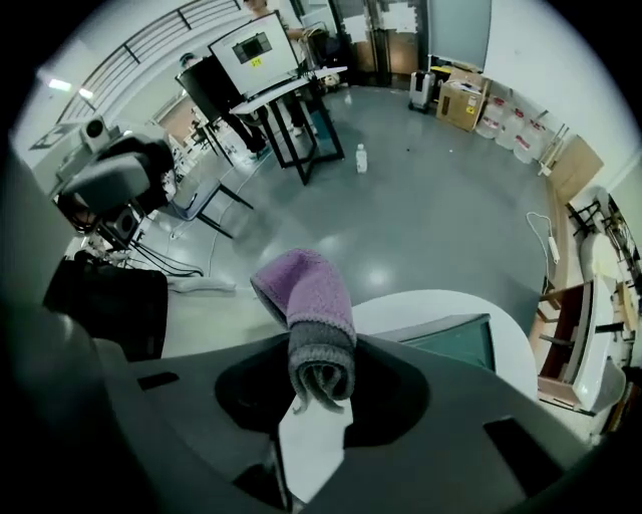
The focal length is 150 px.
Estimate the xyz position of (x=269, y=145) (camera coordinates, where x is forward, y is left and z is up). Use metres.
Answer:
(1.721, 0.808, 1.597)

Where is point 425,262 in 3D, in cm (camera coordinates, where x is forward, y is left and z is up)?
(81.9, -59.6, -1.7)

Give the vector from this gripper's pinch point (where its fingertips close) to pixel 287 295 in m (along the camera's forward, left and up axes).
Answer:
(-0.003, 0.021, 0.027)

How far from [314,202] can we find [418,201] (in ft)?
2.600

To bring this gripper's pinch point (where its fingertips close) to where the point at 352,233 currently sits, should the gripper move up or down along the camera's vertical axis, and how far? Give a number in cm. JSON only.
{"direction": "up", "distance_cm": 23.1}

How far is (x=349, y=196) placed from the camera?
3.598 ft

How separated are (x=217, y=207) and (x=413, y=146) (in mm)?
2252

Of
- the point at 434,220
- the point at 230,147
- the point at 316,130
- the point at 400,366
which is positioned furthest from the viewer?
the point at 230,147

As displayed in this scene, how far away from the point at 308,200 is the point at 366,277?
77.5 cm

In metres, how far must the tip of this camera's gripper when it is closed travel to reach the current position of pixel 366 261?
0.848

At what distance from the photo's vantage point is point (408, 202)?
38.04 inches

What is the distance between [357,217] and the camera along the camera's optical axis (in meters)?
1.025

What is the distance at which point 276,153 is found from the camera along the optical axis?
1.212 meters

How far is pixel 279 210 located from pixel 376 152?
41.18 inches

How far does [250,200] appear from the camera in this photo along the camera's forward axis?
139.9 centimetres

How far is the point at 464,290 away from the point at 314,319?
3.406 feet

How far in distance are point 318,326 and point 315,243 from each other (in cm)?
97.8

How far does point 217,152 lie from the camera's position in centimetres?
223.5

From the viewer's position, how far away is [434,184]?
3.144 feet

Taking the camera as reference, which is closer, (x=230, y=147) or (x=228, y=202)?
(x=228, y=202)

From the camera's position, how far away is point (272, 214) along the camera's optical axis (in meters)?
1.244

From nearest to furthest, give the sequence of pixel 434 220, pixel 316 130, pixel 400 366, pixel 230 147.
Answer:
pixel 400 366
pixel 434 220
pixel 316 130
pixel 230 147

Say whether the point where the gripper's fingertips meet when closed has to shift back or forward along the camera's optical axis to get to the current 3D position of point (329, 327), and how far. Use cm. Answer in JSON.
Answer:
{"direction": "back", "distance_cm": 3.2}

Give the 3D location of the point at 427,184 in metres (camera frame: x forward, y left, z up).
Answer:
(0.973, -0.781, 0.589)

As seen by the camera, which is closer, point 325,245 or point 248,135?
point 325,245

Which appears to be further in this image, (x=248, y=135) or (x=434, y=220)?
(x=248, y=135)

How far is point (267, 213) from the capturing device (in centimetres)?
126.4
